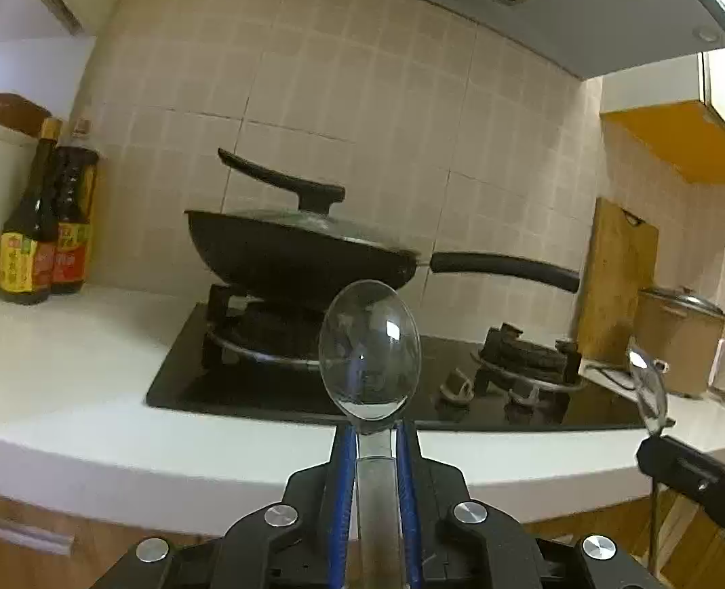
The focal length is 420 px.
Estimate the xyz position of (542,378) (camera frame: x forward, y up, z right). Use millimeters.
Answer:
(612, -131, 287)

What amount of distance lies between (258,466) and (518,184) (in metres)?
0.902

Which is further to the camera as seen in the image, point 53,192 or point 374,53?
point 374,53

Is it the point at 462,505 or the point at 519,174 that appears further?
the point at 519,174

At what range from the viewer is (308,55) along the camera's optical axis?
0.762m

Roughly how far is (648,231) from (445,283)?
747mm

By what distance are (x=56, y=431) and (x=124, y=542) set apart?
0.096m

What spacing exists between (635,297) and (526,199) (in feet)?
1.628

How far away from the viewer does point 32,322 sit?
1.343 feet

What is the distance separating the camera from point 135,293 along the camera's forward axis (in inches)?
27.86

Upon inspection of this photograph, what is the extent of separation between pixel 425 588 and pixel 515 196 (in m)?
0.997

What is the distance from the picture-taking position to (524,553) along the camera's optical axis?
61 millimetres

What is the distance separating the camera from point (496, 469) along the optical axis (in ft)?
1.033

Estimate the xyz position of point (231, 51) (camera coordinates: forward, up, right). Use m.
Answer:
(0.718, 0.499, -0.267)

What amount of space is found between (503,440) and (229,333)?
1.163ft

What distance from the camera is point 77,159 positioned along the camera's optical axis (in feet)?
1.803

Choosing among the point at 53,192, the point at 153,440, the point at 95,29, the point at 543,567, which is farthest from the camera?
the point at 95,29

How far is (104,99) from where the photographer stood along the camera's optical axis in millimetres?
658

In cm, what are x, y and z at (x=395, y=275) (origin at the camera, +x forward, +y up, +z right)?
(47.7, 2.2, 3.7)

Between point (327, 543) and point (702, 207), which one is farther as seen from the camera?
point (702, 207)

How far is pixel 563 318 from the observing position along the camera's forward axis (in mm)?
1042

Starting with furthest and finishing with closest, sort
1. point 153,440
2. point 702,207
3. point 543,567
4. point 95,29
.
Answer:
point 702,207, point 95,29, point 153,440, point 543,567

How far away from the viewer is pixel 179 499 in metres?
0.225
